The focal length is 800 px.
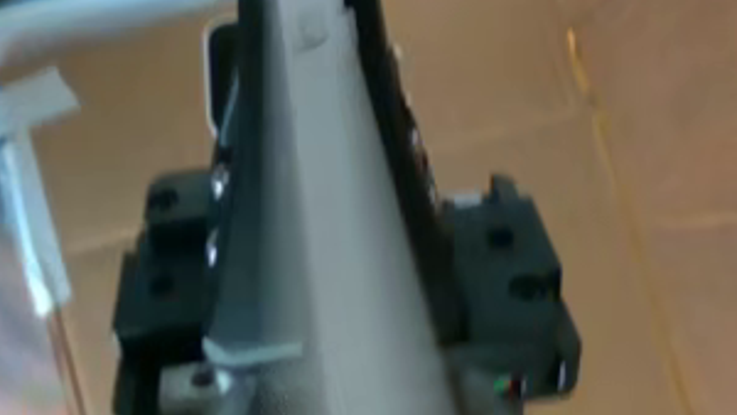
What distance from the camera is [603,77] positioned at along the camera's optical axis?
786 millimetres

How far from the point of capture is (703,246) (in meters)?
0.672

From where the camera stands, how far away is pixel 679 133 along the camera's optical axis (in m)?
0.651

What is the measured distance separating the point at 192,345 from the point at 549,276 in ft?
0.256

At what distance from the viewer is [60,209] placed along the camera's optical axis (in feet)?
2.599

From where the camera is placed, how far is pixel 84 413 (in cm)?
79.2

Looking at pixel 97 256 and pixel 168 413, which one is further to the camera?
pixel 97 256

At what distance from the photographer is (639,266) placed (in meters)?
0.838

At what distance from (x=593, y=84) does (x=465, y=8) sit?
0.505ft

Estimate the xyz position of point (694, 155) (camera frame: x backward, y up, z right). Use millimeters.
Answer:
(-638, 42, 256)

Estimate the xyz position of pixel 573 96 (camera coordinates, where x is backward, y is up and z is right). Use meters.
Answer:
(-0.845, 0.118, 0.215)

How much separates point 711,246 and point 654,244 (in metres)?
0.123

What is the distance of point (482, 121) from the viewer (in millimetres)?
842

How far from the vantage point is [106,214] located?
0.795 meters

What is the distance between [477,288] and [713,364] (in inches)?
24.84

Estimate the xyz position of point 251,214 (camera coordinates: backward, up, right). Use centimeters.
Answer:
(-14.2, -0.1, -2.1)

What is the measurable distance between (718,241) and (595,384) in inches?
10.10

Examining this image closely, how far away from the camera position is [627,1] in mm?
680

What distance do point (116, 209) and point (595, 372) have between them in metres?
0.516
